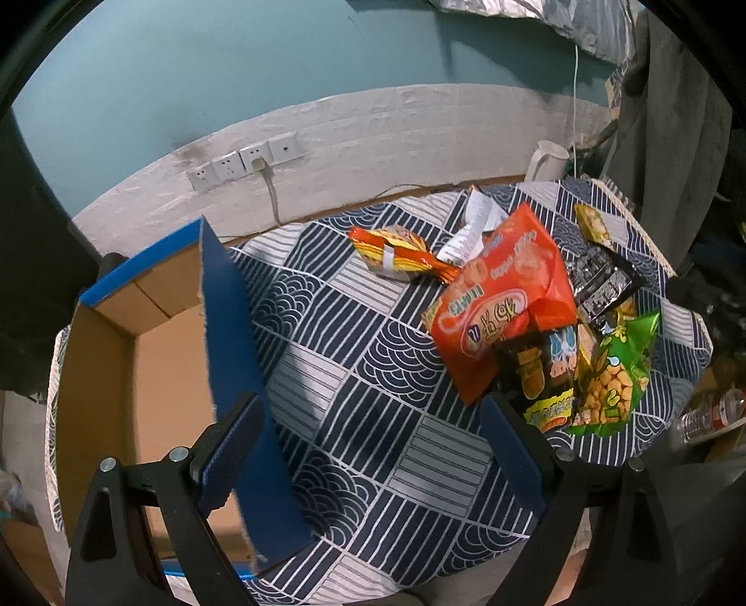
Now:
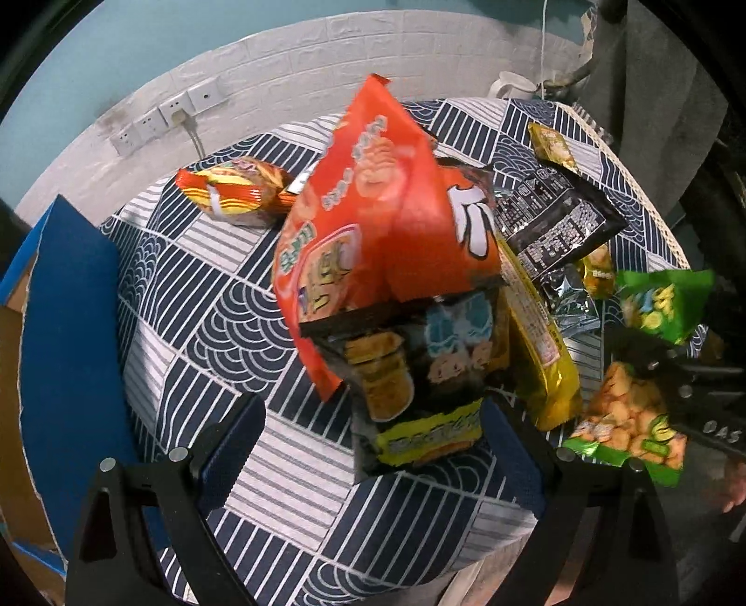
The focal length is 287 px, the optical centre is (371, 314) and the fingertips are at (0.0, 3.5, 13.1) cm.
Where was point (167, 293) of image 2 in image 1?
[331, 324]
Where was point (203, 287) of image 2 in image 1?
[364, 322]
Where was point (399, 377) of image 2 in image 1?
[539, 373]
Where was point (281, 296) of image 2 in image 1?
[444, 332]
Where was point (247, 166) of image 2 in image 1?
[404, 233]
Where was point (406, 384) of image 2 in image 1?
[541, 377]
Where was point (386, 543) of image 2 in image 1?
[512, 504]
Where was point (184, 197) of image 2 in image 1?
[327, 247]
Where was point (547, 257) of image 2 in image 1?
[595, 308]
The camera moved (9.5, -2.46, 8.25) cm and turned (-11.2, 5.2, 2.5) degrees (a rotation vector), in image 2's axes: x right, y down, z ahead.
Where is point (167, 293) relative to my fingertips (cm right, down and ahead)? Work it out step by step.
Same point in image 1: (331, 324)
Lens distortion: too large to triangulate
Depth: about 18.6 cm
Right of the camera: about -16.2 cm
Down from the camera: about -1.7 cm
Offset = (right, down, depth) - fingertips = (-16.2, -1.7, 18.6) - (0.0, 3.5, 13.1) = (-16.2, -5.2, 5.5) cm
Between the fingers? no
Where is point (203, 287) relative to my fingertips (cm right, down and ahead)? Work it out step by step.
Same point in image 1: (364, 322)
Lens distortion: too large to triangulate
Depth: about 19.2 cm
Right of the camera: about -12.8 cm
Down from the camera: about -2.0 cm
Offset = (right, down, depth) - fingertips = (-12.8, -2.0, 19.2) - (0.0, 3.5, 13.1) = (-12.8, -5.5, 6.1) cm
Between the fingers? no
